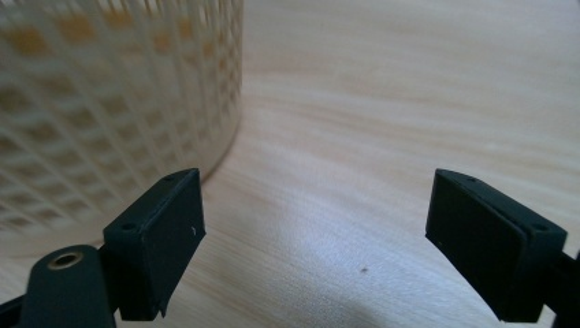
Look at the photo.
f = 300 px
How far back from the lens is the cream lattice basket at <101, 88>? The depth is 0.093 m.
